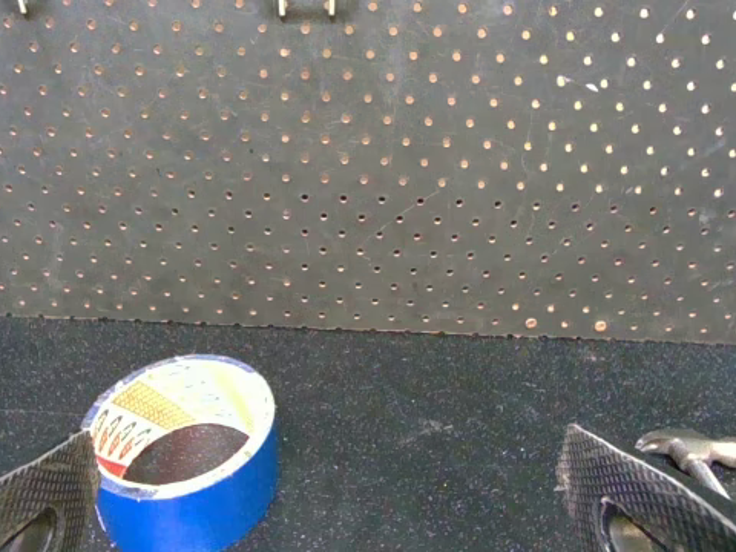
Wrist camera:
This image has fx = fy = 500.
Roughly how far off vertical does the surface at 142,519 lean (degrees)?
3
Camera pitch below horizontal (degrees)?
31
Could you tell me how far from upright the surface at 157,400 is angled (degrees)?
5
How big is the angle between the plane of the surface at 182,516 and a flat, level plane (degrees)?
88
